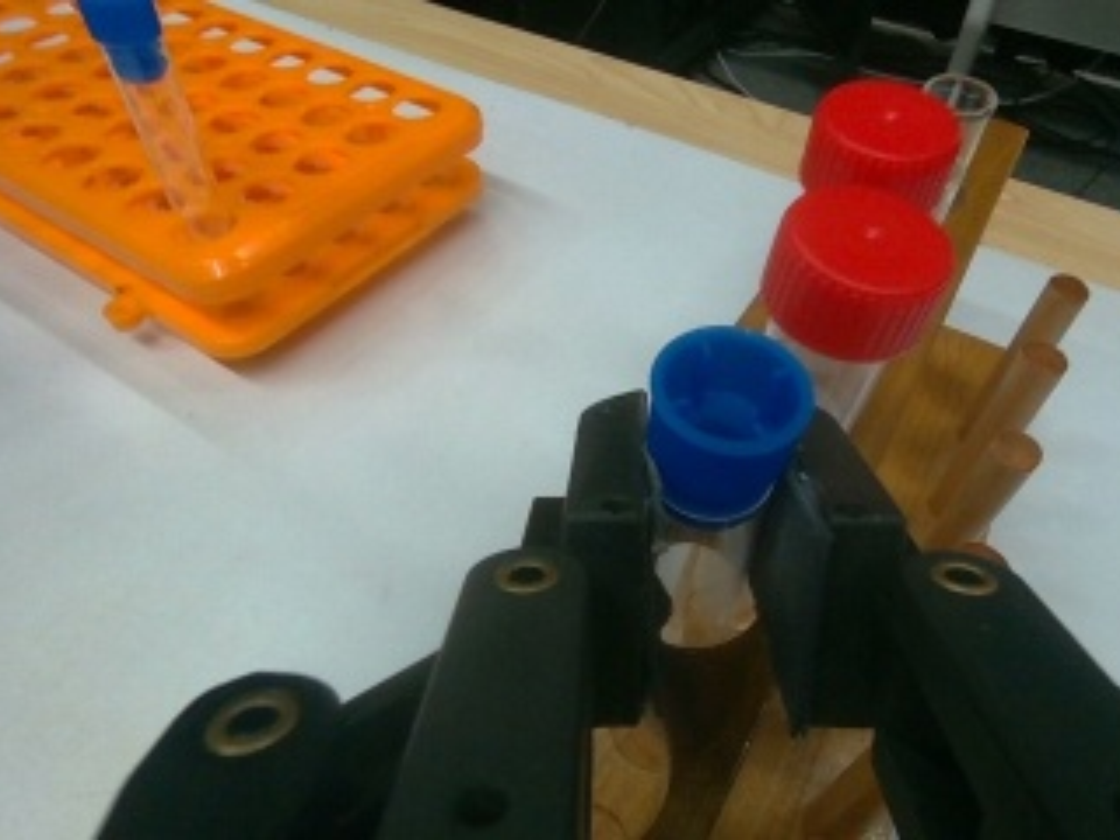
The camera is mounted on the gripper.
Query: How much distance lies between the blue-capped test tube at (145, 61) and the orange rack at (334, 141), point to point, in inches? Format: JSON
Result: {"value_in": 2.9}
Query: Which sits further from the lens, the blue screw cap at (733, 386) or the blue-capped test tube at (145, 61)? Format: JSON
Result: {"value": "blue-capped test tube"}
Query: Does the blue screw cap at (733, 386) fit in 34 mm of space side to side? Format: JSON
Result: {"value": true}
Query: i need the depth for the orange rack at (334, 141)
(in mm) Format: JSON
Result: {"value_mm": 255}
